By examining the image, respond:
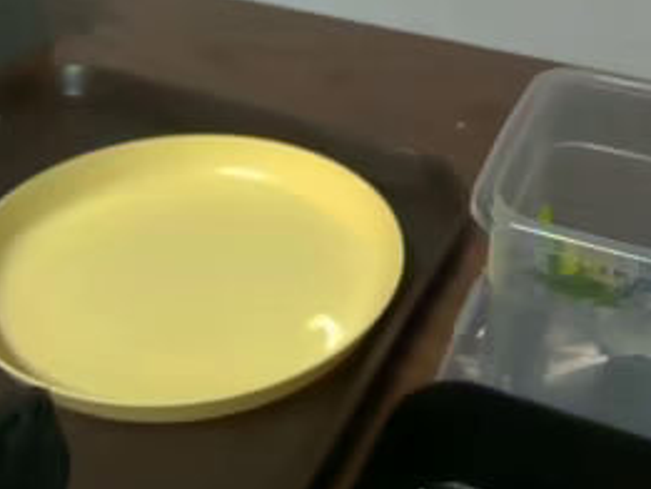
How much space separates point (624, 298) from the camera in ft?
0.857

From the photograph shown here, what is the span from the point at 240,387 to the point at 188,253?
89mm

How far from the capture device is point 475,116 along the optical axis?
0.513 m

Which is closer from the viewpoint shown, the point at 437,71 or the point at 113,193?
the point at 113,193

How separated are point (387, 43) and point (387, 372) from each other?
33.8 cm

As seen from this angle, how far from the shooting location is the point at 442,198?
16.98 inches

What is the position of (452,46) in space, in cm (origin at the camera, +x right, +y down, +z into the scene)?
(9.8, -15.1, 60.2)

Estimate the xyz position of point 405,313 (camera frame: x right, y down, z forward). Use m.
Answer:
(0.036, 0.029, 0.355)

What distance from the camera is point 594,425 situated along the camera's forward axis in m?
0.258

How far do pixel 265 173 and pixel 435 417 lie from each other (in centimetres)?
19.1

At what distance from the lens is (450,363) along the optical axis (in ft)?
1.091

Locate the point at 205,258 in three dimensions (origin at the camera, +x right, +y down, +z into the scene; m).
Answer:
(-0.053, 0.005, 0.387)

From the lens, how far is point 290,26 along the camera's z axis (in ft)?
2.053

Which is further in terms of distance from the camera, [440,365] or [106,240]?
[106,240]

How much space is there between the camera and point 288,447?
0.306 metres

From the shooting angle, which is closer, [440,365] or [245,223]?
[440,365]

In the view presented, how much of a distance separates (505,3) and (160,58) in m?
0.251

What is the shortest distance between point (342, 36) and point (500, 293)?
38.6cm

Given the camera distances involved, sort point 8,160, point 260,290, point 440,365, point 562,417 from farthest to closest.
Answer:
point 8,160
point 260,290
point 440,365
point 562,417

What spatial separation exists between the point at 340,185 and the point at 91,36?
0.932 feet

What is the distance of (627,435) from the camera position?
0.836ft

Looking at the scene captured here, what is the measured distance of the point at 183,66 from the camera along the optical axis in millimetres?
562

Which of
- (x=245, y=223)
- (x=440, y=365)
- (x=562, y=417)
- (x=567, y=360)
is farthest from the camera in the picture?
(x=245, y=223)
